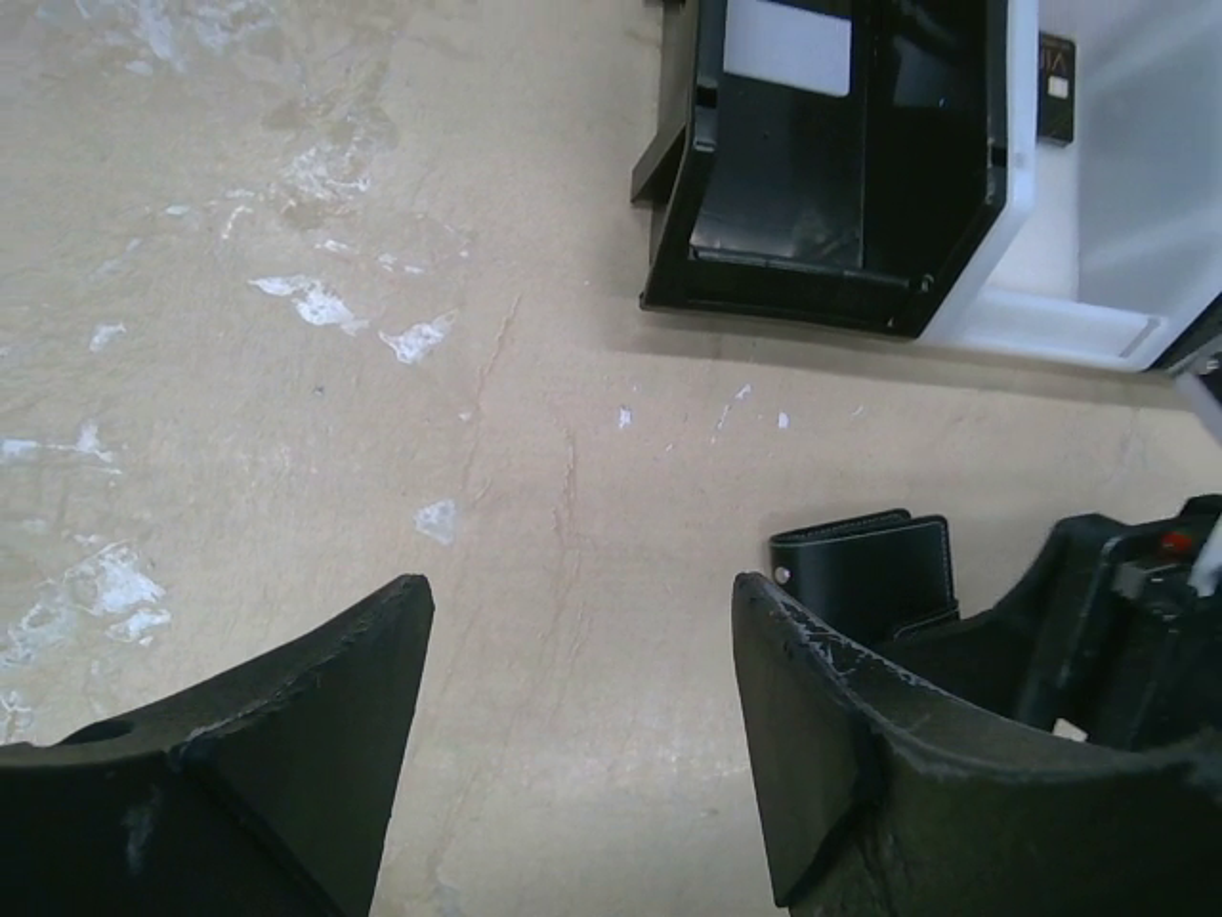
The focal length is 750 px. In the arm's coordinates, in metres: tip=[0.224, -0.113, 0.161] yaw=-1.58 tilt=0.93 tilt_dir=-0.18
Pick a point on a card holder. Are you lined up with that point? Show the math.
Card holder: pixel (869, 570)
Spot straight below the gripper: (508, 555)
Gap right in the picture ≈ 0.148 m
Gap up in the picture ≈ -0.007 m
Picture right, in the arm's axes = (cos(yaw), sin(yaw)) = (cos(-1.58), sin(-1.58)) = (-0.009, -1.000)
Picture up, in the arm's axes = (-sin(yaw), cos(yaw)) = (1.000, -0.009)
Move = gap right × picture right + gap up × picture up = 0.148 × (-0.009, -1.000) + (-0.007) × (1.000, -0.009) = (-0.008, -0.148) m
New position = tip + move = (0.224, -0.113) + (-0.008, -0.148) = (0.216, -0.261) m
Distance to move = √((-0.008)² + (-0.148)²) = 0.148 m
Lined up (within 0.02 m)? 0.148 ≥ 0.02, so no
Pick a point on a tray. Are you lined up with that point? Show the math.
Tray: pixel (821, 291)
Spot straight below the gripper: (508, 555)
Gap right in the picture ≈ 0.114 m
Gap up in the picture ≈ 0.102 m
Picture right, in the arm's axes = (cos(yaw), sin(yaw)) = (cos(-1.58), sin(-1.58)) = (-0.009, -1.000)
Picture up, in the arm's axes = (-sin(yaw), cos(yaw)) = (1.000, -0.009)
Move = gap right × picture right + gap up × picture up = 0.114 × (-0.009, -1.000) + 0.102 × (1.000, -0.009) = (0.101, -0.115) m
New position = tip + move = (0.224, -0.113) + (0.101, -0.115) = (0.325, -0.228) m
Distance to move = √(0.101² + (-0.115)²) = 0.153 m
Lined up (within 0.02 m)? 0.153 ≥ 0.02, so no
